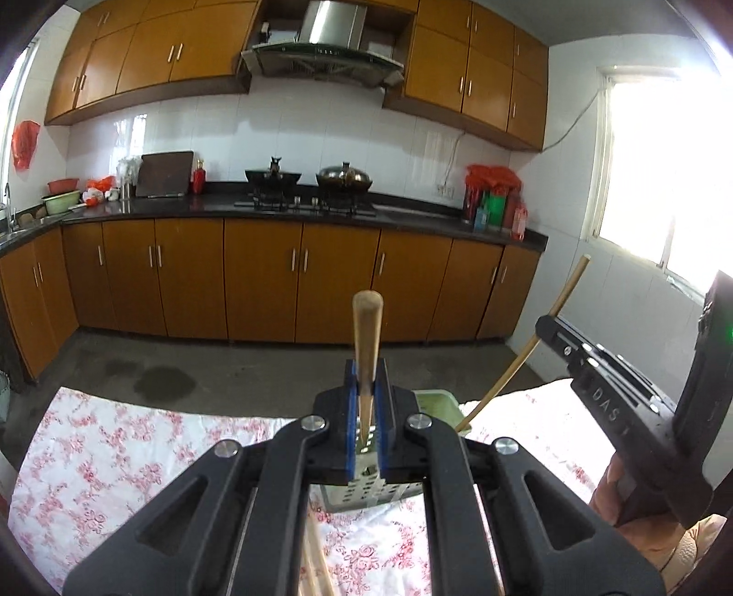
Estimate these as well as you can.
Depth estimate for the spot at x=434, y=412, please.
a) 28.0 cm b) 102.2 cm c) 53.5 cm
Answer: a)
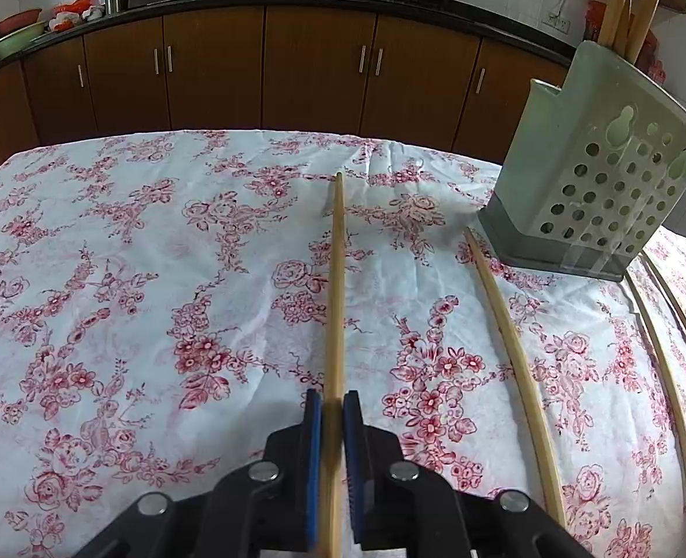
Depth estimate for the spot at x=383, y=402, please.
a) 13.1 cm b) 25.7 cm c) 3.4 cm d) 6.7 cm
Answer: a)
